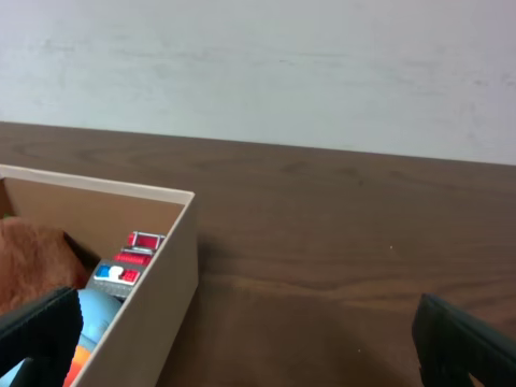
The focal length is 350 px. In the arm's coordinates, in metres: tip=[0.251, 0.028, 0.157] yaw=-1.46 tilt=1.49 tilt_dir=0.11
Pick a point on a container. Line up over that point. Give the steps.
Container: at (160, 281)
Going straight down, the gripper lands: below the image
Gap right in the image: about -0.053 m
Gap up in the image: about 0.097 m
Image right, in the arm's axes = (cos(yaw), sin(yaw)) = (cos(-1.46), sin(-1.46)) = (0.111, -0.994)
Image up, in the arm's axes = (-sin(yaw), cos(yaw)) = (0.994, 0.111)
Move = gap right * image right + gap up * image up = -0.053 * (0.111, -0.994) + 0.097 * (0.994, 0.111) = (0.091, 0.063) m
New position = tip + move = (0.251, 0.028) + (0.091, 0.063) = (0.342, 0.091) m
Length of the move = sqrt(0.091^2 + 0.063^2) = 0.111 m
Already lined up (within 0.02 m)? 0.111 >= 0.02, so no
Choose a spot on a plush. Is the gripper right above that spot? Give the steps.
Plush: at (14, 273)
Going straight down, the gripper lands: below the image
Gap right in the image: about -0.151 m
Gap up in the image: about 0.105 m
Image right, in the arm's axes = (cos(yaw), sin(yaw)) = (cos(-1.46), sin(-1.46)) = (0.111, -0.994)
Image up, in the arm's axes = (-sin(yaw), cos(yaw)) = (0.994, 0.111)
Move = gap right * image right + gap up * image up = -0.151 * (0.111, -0.994) + 0.105 * (0.994, 0.111) = (0.088, 0.162) m
New position = tip + move = (0.251, 0.028) + (0.088, 0.162) = (0.339, 0.190) m
Length of the move = sqrt(0.088^2 + 0.162^2) = 0.184 m
Lined up (within 0.02 m)? 0.184 >= 0.02, so no
